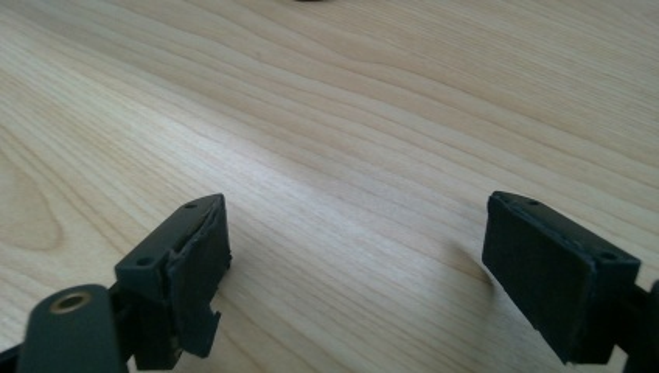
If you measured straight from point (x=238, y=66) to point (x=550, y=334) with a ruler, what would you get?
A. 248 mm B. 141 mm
B
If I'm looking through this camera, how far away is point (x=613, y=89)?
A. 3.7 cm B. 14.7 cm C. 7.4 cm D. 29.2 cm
B
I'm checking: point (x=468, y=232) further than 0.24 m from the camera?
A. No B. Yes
A
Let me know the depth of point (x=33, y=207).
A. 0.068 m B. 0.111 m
B
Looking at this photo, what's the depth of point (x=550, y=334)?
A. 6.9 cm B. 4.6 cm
A
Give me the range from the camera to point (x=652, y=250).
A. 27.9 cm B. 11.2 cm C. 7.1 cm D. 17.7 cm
B
